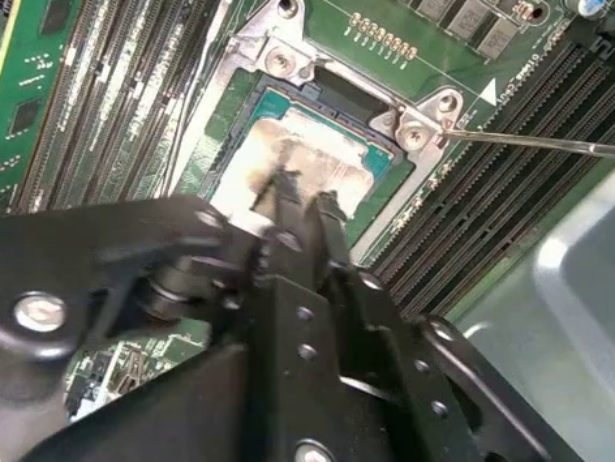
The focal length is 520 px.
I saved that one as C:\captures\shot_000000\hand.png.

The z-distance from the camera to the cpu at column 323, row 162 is 16.0 cm.
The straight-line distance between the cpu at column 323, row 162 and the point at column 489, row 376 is 7.8 cm.
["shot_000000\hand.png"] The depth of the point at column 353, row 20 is 14.6 cm.
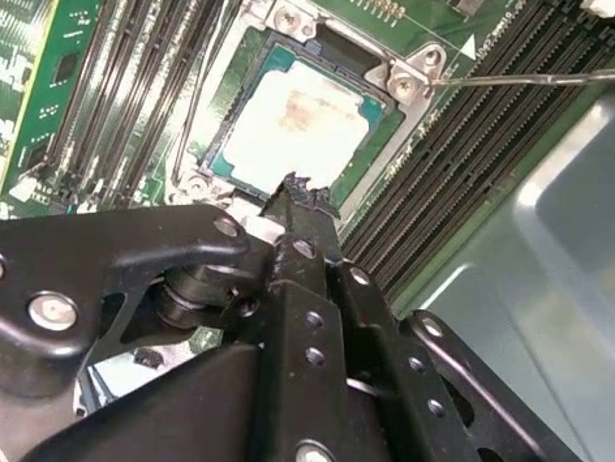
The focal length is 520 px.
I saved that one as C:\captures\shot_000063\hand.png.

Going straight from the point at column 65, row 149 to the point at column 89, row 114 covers 1.8 cm.
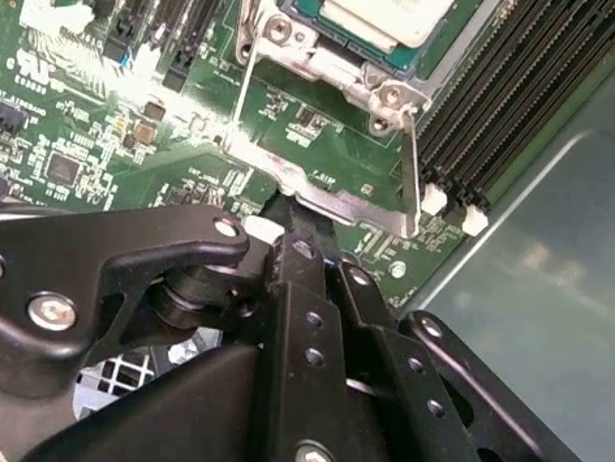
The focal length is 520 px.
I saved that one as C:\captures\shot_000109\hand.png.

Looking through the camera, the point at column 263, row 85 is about 18.7 cm away.
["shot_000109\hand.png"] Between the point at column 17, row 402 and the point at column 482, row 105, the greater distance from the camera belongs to the point at column 482, row 105.
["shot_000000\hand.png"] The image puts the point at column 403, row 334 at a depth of 10.7 cm.
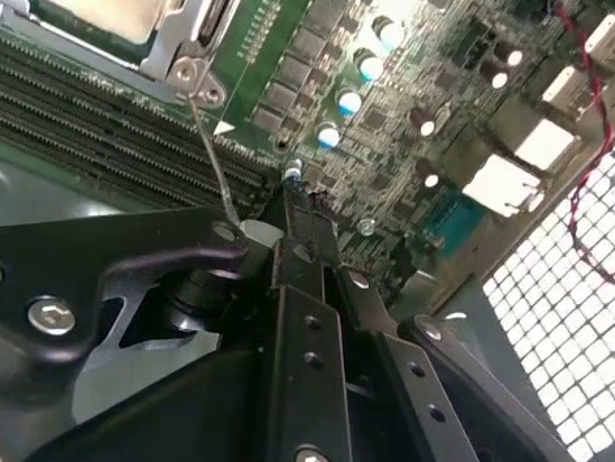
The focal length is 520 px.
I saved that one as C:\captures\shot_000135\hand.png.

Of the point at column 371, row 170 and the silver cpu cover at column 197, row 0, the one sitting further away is the point at column 371, row 170.
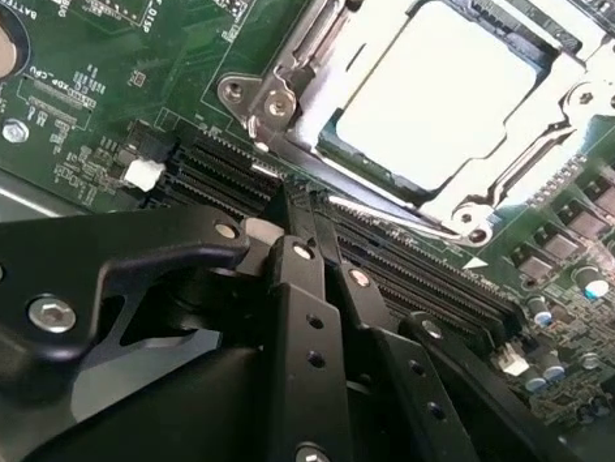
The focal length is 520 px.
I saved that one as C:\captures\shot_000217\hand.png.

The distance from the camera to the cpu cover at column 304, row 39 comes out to 13.6 cm.
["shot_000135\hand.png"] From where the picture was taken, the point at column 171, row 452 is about 6.2 cm away.
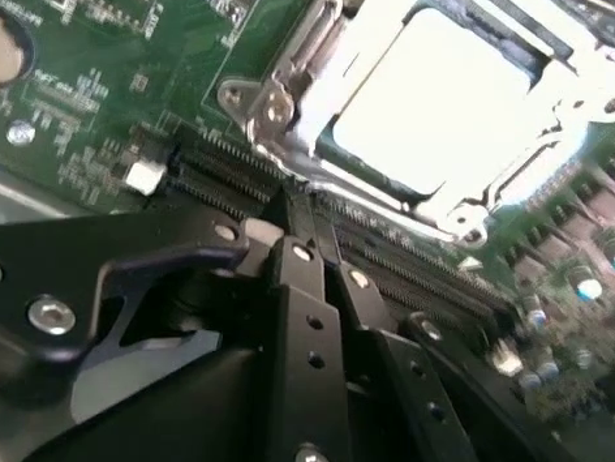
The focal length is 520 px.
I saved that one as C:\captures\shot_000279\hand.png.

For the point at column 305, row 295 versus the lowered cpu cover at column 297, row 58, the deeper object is the lowered cpu cover at column 297, row 58.
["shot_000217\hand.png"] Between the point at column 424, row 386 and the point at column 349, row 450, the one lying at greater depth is the point at column 424, row 386.
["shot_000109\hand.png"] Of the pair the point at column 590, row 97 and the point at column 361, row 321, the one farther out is the point at column 590, row 97.
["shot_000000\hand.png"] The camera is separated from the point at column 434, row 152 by 16.8 cm.
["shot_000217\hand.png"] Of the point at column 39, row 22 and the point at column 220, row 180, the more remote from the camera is the point at column 220, row 180.
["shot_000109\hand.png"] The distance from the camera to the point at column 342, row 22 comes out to 17.1 cm.
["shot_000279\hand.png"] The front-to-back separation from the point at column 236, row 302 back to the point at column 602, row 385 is 11.6 cm.
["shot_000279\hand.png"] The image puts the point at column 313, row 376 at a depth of 7.8 cm.
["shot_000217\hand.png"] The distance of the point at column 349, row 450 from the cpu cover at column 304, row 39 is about 10.4 cm.
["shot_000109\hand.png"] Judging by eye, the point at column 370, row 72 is 18.4 cm from the camera.
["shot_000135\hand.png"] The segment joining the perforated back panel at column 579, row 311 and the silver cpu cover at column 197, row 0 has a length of 15.2 cm.
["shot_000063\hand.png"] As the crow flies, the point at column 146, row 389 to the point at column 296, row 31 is 13.7 cm.
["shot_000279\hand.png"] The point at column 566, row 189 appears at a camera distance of 17.3 cm.
